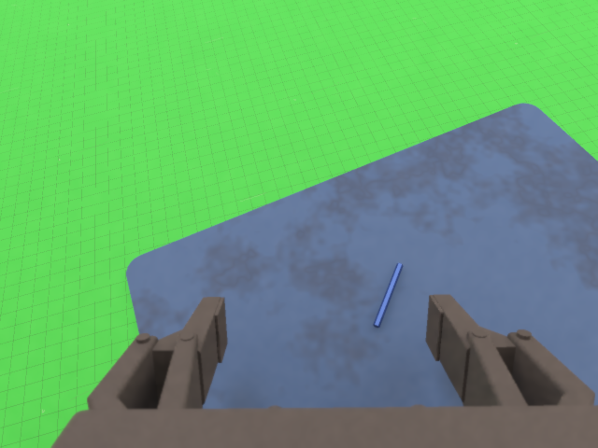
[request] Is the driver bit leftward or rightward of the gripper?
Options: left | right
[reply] right
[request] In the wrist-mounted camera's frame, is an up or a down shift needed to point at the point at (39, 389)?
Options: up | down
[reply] down
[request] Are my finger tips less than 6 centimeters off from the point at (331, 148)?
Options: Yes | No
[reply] No
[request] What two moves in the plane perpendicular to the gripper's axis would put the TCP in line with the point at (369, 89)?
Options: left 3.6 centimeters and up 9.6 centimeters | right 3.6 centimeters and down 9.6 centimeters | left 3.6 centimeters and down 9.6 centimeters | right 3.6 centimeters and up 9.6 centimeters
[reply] right 3.6 centimeters and up 9.6 centimeters
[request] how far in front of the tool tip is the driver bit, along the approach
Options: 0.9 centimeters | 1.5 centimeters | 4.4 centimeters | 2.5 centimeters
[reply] 2.5 centimeters
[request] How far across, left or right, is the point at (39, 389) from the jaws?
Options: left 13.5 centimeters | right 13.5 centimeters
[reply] left 13.5 centimeters
